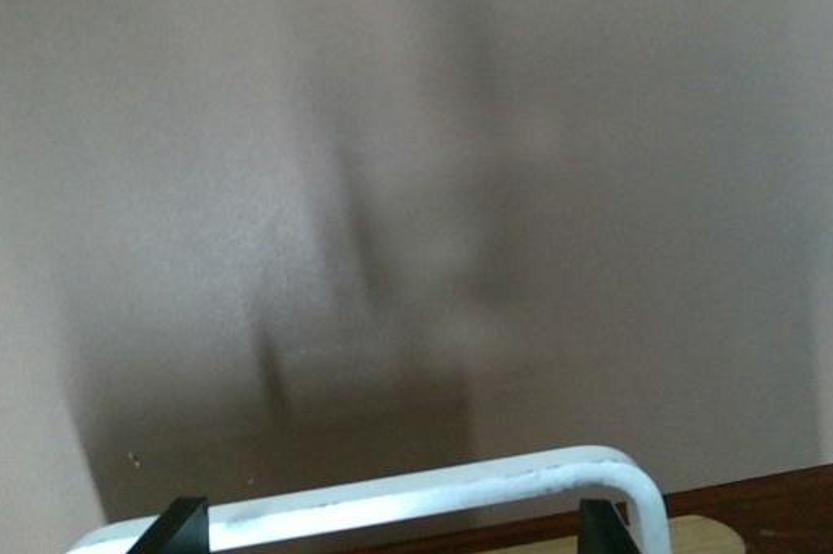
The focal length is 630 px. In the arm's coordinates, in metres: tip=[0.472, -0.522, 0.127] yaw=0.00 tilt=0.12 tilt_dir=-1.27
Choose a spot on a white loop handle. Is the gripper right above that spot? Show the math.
White loop handle: pixel (367, 504)
Going straight down, the gripper lands at: (395, 514)
Offset right in the picture ≈ -0.007 m
Offset up in the picture ≈ 0.003 m
Picture right, in the arm's axes = (cos(yaw), sin(yaw)) = (cos(0.00), sin(0.00)) = (1.000, 0.000)
Picture up, in the arm's axes = (-sin(yaw), cos(yaw)) = (0.000, 1.000)
Move = offset right × picture right + offset up × picture up = -0.007 × (1.000, 0.000) + 0.003 × (0.000, 1.000) = (-0.007, 0.003) m
New position = tip + move = (0.472, -0.522) + (-0.007, 0.003) = (0.465, -0.519) m
Length of the move = √((-0.007)² + 0.003²) = 0.008 m
Lined up (within 0.02 m)? 0.008 < 0.02, so yes
